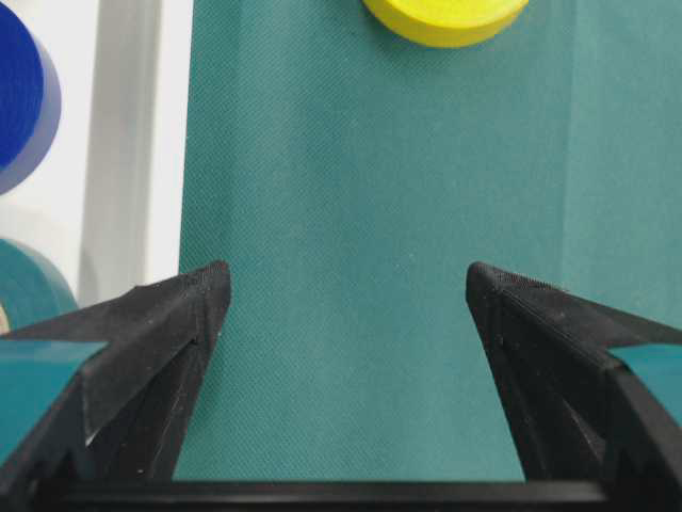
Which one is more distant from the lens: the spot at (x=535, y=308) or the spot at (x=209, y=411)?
the spot at (x=209, y=411)
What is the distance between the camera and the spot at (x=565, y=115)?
257 millimetres
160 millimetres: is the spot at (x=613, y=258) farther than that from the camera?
yes
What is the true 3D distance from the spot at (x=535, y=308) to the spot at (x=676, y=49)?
191 millimetres
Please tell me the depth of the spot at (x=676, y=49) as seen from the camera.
262 millimetres
